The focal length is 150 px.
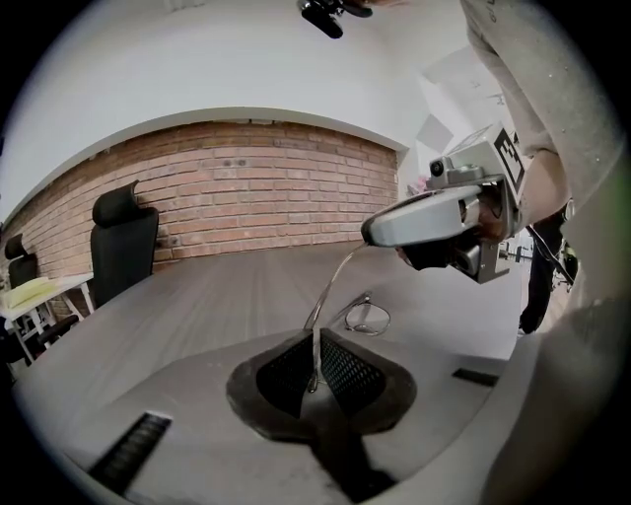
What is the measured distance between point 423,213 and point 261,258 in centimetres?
52.8

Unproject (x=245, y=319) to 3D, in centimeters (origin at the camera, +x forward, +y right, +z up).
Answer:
(19.0, -10.2, -9.6)

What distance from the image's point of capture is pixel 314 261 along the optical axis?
0.474 m

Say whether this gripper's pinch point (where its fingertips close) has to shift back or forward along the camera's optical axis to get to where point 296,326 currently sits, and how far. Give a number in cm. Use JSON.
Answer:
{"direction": "forward", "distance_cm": 6.7}

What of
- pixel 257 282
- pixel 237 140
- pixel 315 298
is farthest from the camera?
pixel 237 140

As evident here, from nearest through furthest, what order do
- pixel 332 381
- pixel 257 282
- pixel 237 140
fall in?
pixel 332 381 < pixel 257 282 < pixel 237 140

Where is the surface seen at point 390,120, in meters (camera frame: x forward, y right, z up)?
(0.757, 0.505, 0.897)

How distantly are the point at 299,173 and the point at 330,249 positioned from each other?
45.1 cm

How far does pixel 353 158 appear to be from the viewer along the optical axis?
0.854 meters

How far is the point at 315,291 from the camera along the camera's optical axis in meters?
0.270

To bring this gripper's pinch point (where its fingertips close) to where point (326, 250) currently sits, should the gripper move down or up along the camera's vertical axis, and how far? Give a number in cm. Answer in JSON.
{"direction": "up", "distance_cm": 6.2}

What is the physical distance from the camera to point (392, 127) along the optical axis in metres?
0.772

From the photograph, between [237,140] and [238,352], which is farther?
[237,140]

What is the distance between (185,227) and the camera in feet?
1.907

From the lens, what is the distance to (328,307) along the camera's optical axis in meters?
0.222

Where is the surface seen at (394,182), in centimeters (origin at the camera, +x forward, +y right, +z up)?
(101.5, 60.3, 53.5)

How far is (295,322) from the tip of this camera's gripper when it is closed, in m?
0.093

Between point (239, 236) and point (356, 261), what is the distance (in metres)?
0.571

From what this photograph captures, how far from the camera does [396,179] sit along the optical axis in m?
1.018

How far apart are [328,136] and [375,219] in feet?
3.095

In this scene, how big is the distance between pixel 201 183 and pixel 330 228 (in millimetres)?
728

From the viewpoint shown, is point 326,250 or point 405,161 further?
point 405,161

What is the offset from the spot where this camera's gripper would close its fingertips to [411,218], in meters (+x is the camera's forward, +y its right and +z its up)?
(-0.012, 0.062, 0.078)

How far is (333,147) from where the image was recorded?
795 millimetres

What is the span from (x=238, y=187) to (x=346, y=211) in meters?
0.624

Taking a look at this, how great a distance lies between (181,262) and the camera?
51.8 centimetres
